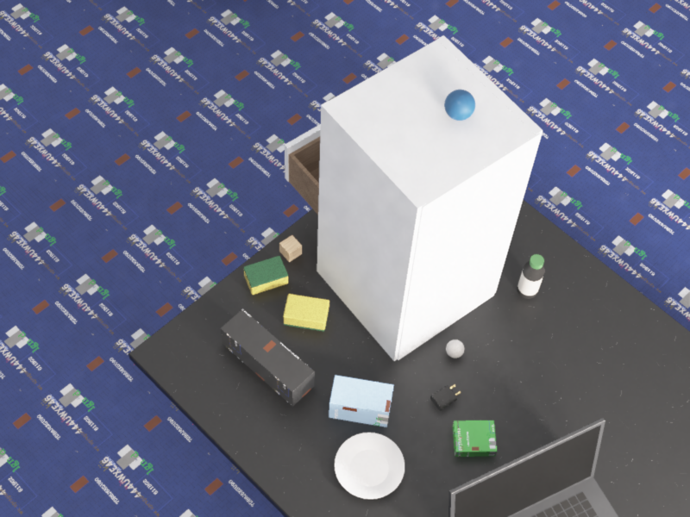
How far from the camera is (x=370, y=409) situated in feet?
7.788

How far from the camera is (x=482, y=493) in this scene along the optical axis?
2194 millimetres

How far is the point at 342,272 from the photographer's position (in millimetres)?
2494

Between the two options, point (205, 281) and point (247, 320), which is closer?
point (247, 320)

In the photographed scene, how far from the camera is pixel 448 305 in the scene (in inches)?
97.05

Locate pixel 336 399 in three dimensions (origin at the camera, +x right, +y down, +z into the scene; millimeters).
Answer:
(-17, 291, 2383)

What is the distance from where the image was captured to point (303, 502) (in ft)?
7.686

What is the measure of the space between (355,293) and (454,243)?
0.341 metres

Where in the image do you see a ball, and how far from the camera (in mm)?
[460,104], 2069 mm

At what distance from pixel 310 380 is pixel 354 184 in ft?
1.566

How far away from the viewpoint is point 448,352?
2.507 meters

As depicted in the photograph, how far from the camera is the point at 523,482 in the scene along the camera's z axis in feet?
7.358

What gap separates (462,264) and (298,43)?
5.763 feet

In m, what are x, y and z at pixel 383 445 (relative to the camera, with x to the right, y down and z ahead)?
(0.080, 0.390, 2.400)

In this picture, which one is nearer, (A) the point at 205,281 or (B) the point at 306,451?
(B) the point at 306,451

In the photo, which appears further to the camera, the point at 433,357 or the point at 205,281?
the point at 205,281

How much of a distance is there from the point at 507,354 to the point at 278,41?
1.749 meters

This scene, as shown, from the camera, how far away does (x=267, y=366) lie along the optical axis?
2.420 metres
